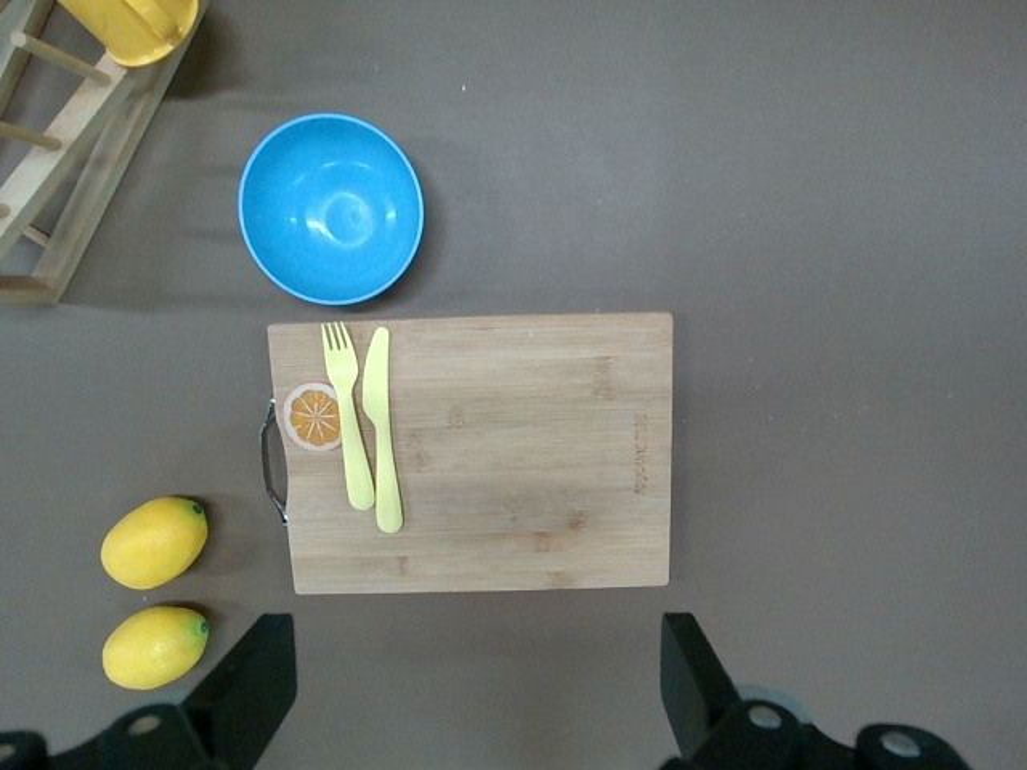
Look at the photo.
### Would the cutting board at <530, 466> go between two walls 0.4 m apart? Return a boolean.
true

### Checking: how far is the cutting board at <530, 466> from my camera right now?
Close to 0.524 m.

